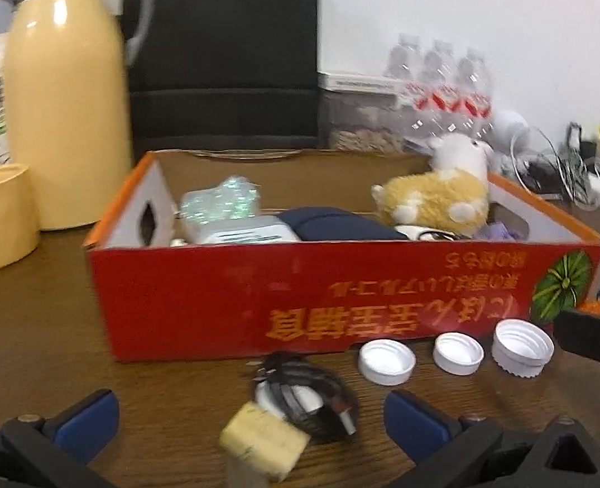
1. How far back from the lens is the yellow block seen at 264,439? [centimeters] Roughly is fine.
15 cm
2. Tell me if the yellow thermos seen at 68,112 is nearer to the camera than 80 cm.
yes
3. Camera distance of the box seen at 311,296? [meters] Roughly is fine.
0.21 m
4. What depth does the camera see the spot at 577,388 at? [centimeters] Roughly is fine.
21 cm
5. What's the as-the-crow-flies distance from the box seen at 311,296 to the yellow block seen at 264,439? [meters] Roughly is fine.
0.08 m
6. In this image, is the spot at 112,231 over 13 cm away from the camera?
yes
